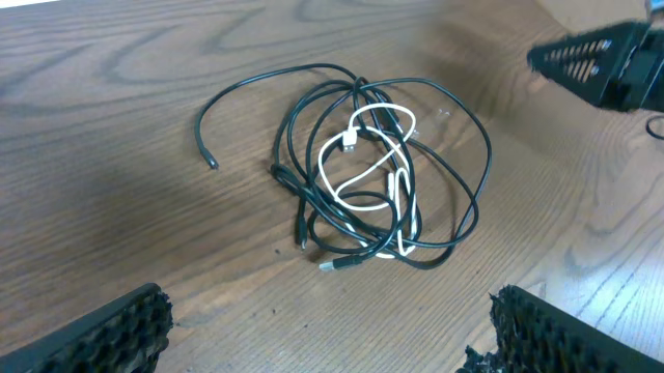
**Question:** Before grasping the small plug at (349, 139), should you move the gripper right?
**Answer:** Yes

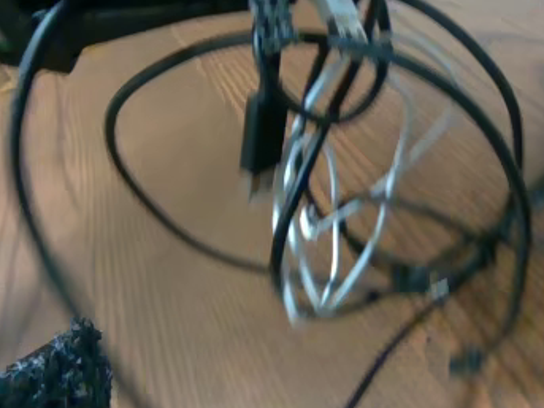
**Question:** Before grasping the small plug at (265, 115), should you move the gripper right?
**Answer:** No

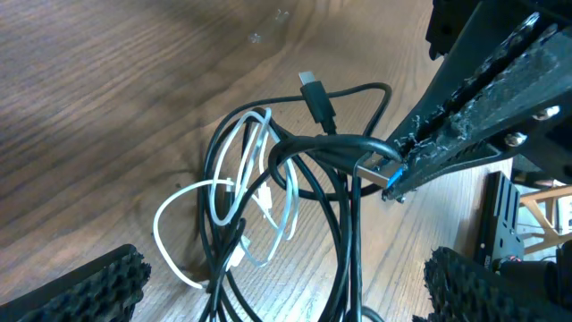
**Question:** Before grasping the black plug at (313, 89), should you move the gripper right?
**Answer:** Yes

